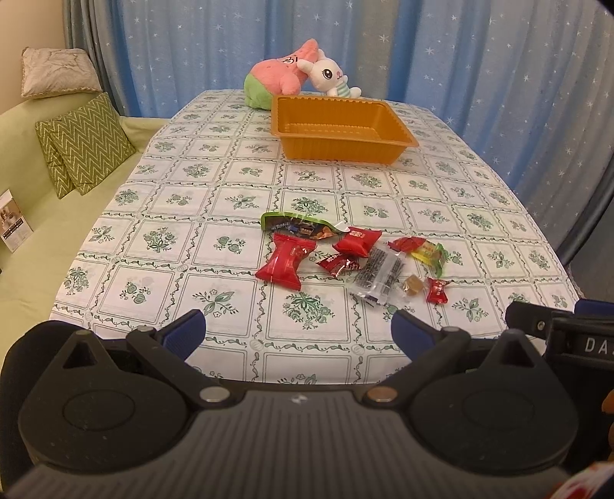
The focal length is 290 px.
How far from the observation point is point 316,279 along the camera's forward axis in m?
0.33

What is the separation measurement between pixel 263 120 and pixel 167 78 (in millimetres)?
823

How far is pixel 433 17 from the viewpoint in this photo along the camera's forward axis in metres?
0.66

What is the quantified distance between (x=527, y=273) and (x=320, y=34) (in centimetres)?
96.2

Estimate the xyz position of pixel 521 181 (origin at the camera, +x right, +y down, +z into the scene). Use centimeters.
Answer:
(100.5, -27.8, 98.4)

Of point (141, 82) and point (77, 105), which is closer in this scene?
point (77, 105)

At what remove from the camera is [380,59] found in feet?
2.52

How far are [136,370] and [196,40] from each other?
1.25m

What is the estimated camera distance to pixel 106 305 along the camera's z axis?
0.27 meters

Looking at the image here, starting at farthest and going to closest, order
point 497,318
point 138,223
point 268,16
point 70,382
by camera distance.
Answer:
point 268,16
point 138,223
point 497,318
point 70,382

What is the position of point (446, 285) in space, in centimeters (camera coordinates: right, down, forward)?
(18.5, 5.3, 32.4)

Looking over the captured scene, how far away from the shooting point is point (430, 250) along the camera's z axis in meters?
0.35

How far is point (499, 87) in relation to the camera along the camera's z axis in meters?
0.74

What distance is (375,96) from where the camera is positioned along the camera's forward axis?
86.4cm

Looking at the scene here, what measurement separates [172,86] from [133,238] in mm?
1097

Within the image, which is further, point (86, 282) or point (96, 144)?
point (96, 144)

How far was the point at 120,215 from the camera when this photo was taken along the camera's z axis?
0.38 metres

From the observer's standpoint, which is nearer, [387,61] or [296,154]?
[296,154]

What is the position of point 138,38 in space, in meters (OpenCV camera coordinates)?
(-0.753, -0.963, 0.926)

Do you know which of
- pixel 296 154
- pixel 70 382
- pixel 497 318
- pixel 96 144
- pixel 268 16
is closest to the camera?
pixel 70 382

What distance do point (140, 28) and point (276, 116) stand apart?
1.10 metres

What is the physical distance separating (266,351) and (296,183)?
28.5 centimetres

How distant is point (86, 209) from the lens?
0.89 metres
